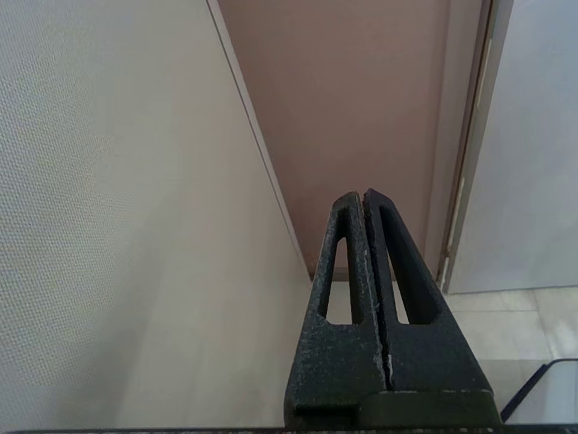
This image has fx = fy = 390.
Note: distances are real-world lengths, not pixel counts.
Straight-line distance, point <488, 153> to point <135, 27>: 478 millimeters.
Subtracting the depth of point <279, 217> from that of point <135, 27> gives -324 millimeters.
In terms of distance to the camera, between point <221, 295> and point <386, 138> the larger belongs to point <386, 138>.
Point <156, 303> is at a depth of 266 millimeters.
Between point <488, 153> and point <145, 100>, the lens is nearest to point <145, 100>.
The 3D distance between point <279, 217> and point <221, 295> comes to 228 millimeters.
